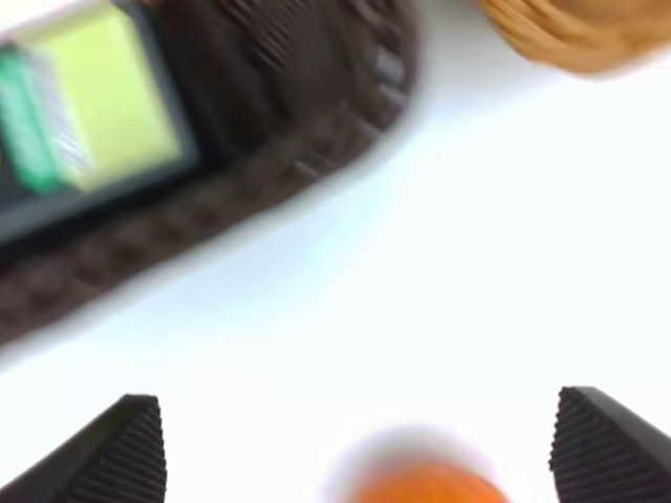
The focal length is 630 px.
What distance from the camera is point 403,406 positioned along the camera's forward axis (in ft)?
0.769

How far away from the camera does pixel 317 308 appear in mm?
232

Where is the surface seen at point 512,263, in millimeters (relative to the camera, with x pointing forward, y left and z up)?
(232, -62, -3)

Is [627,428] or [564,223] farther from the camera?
[564,223]

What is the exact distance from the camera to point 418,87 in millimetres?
228

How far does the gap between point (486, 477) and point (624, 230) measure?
0.339 ft

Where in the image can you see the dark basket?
[211,199]

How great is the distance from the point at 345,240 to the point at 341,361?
0.145 ft

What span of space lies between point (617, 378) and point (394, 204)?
10.4 centimetres

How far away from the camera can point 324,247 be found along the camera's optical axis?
0.760 feet

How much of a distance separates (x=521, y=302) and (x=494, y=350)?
20 millimetres

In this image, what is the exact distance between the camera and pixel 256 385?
0.233 metres

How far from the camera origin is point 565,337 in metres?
0.233

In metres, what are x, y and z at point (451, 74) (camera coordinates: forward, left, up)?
(0.230, -0.040, 0.065)

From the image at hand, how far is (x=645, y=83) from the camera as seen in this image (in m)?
0.232

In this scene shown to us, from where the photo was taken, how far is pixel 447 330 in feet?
0.764
